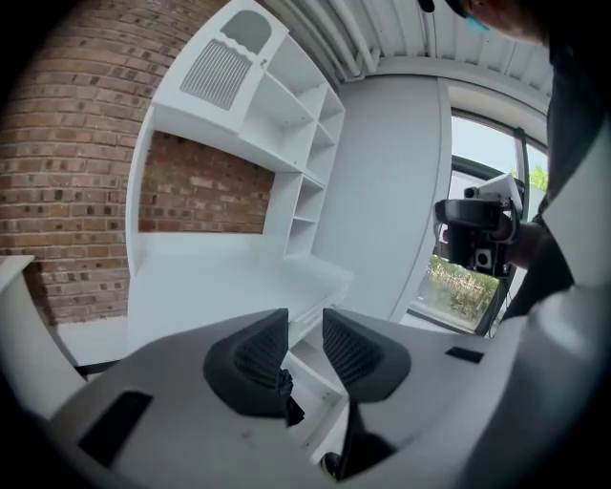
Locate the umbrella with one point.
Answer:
(287, 394)

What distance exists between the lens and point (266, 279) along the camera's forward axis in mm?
568

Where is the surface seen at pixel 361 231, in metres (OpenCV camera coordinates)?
(0.454, -0.082, 1.123)

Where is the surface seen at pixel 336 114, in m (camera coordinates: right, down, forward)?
(0.241, -0.995, 0.888)

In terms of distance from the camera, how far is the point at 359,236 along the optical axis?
1133mm

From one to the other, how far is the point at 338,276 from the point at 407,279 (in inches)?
24.60

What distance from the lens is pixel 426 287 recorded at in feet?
3.954

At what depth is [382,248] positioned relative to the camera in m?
1.049

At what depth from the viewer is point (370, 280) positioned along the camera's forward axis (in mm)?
1099

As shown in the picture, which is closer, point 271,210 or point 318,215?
point 271,210

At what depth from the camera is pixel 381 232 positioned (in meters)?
1.048

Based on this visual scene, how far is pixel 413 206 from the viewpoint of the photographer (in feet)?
3.016

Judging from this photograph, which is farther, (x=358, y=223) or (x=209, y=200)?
(x=358, y=223)

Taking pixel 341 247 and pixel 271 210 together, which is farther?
pixel 341 247

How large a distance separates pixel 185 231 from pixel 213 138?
47.7 centimetres

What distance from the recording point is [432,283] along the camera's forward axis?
1170 mm

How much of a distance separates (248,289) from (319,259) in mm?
653

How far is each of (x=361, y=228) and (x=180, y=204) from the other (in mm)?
1205
